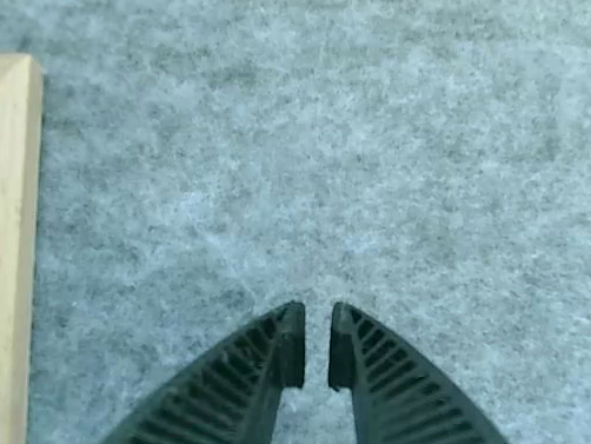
depth of the point at (374, 20) (metres)	0.169
point-to-point distance the point at (150, 370)–the point at (57, 343) (metres)	0.026
lens-to-point at (404, 58) distance (metres)	0.165
distance from camera to the point at (261, 130) (metres)	0.159
depth to the point at (79, 437) (metres)	0.139
the point at (34, 81) depth (from camera) (metres)	0.159
